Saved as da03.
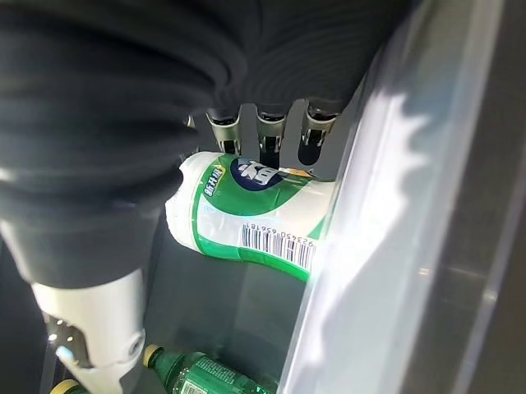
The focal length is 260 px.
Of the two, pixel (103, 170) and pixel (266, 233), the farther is pixel (266, 233).
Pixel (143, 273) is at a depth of 3 inches.
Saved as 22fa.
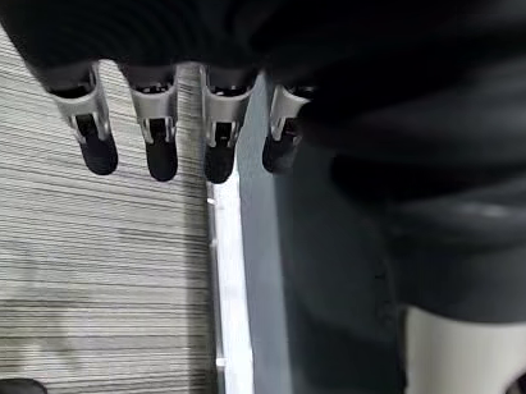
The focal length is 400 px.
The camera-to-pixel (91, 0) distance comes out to 3 inches.
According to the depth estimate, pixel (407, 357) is 3 inches from the camera.
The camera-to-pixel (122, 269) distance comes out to 25 inches.
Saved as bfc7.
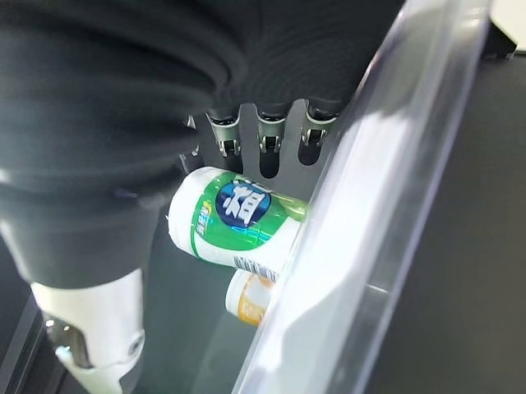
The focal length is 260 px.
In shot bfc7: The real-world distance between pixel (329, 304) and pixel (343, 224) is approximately 1 inch.
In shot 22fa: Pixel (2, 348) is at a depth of 20 inches.
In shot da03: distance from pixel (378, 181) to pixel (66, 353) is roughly 3 inches
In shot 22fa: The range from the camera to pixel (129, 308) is 24 inches.
